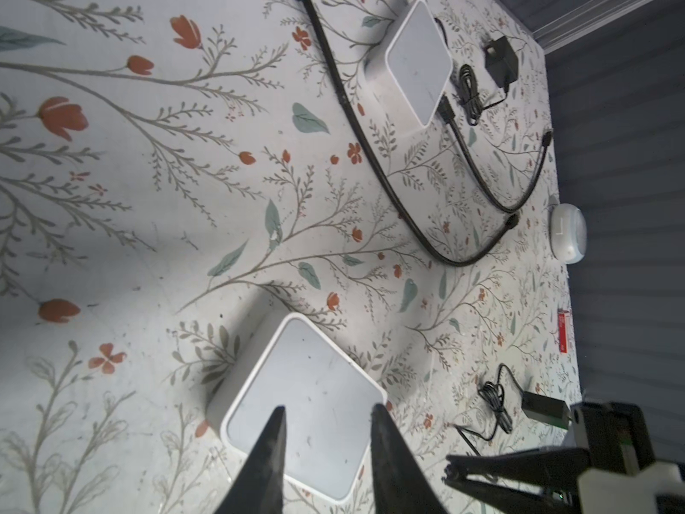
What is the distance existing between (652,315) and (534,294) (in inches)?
11.79

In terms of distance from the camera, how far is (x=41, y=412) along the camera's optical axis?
0.346 feet

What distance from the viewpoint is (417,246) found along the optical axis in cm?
28.0

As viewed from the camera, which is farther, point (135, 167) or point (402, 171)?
point (402, 171)

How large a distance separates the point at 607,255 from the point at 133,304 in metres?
0.81

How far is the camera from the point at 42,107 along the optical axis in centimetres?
11.0

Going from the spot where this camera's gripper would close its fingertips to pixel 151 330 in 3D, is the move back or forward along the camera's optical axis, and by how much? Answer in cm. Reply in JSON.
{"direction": "forward", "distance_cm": 3.8}

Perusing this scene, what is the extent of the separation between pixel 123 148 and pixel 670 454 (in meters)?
0.97

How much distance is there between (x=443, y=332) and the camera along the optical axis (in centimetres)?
30.2

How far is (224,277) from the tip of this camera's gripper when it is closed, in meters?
0.10

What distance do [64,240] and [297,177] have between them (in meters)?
0.12

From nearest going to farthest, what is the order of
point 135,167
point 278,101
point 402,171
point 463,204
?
point 135,167, point 278,101, point 402,171, point 463,204

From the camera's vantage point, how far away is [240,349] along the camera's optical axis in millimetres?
160

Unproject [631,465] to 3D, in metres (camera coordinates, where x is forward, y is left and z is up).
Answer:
(0.159, -0.151, -0.102)

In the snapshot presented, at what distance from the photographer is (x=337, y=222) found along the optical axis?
21.3 cm

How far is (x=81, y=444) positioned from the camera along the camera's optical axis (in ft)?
0.37

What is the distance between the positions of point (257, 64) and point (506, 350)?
42.9cm

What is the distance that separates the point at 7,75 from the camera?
10.4 centimetres

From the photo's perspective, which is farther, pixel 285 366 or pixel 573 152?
pixel 573 152

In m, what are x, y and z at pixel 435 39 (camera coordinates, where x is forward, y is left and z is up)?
(0.280, -0.088, 0.194)

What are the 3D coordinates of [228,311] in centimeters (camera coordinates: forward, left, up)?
(15.6, 6.3, -2.8)

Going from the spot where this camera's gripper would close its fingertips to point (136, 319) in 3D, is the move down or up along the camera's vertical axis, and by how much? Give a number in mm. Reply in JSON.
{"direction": "up", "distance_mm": 24}

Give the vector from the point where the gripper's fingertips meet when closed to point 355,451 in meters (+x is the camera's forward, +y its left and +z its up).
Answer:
(0.092, -0.014, -0.066)

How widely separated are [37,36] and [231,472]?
20.7 cm

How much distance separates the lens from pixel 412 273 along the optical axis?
0.892 feet

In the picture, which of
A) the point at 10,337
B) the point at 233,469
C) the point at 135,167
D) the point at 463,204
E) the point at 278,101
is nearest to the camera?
the point at 10,337

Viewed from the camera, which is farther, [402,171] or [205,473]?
[402,171]
